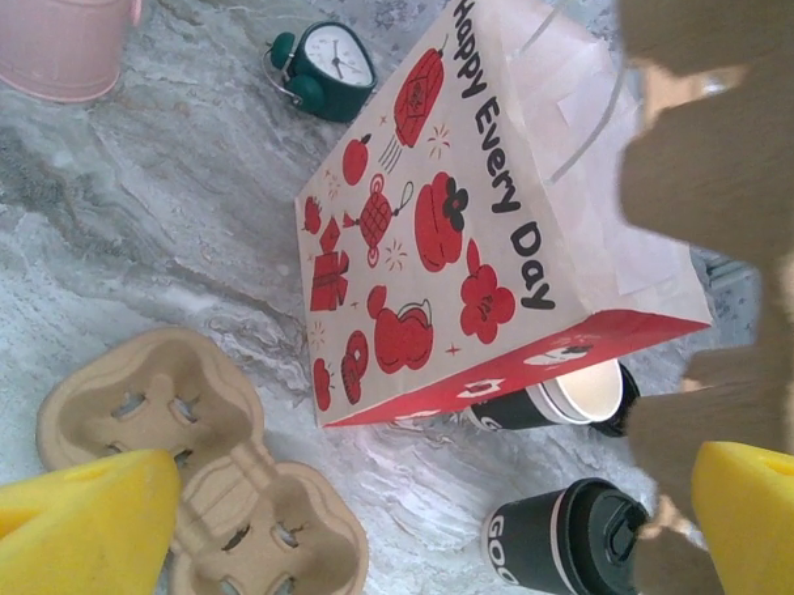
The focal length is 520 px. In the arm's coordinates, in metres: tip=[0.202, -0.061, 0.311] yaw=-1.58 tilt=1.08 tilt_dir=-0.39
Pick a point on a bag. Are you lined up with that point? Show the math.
Bag: at (466, 280)
Where the gripper would land if it went straight down: (148, 538)
Error right in the picture ≈ 0.097 m
Error up in the picture ≈ 0.122 m
Picture right, in the arm's axes = (cos(yaw), sin(yaw)) = (cos(-1.58), sin(-1.58)) = (-0.009, -1.000)
Picture up, in the arm's axes = (-sin(yaw), cos(yaw)) = (1.000, -0.009)
Move = error right · picture right + error up · picture up = 0.097 · (-0.009, -1.000) + 0.122 · (1.000, -0.009) = (0.121, -0.098) m
Goal = tip + move = (0.202, -0.061) + (0.121, -0.098) = (0.323, -0.159) m
Length of the move = √(0.121² + (-0.098)²) = 0.156 m
Lined up (within 0.02 m)? 0.156 ≥ 0.02, so no
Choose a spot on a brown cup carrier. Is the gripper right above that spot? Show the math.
Brown cup carrier: at (266, 528)
Where the gripper would land if it went straight down: (148, 538)
Error right in the picture ≈ 0.070 m
Error up in the picture ≈ 0.009 m
Picture right, in the arm's axes = (cos(yaw), sin(yaw)) = (cos(-1.58), sin(-1.58)) = (-0.009, -1.000)
Picture up, in the arm's axes = (-sin(yaw), cos(yaw)) = (1.000, -0.009)
Move = error right · picture right + error up · picture up = 0.070 · (-0.009, -1.000) + 0.009 · (1.000, -0.009) = (0.008, -0.070) m
Goal = tip + move = (0.202, -0.061) + (0.008, -0.070) = (0.210, -0.131) m
Length of the move = √(0.008² + (-0.070)²) = 0.070 m
Lined up (within 0.02 m)? 0.070 ≥ 0.02, so no
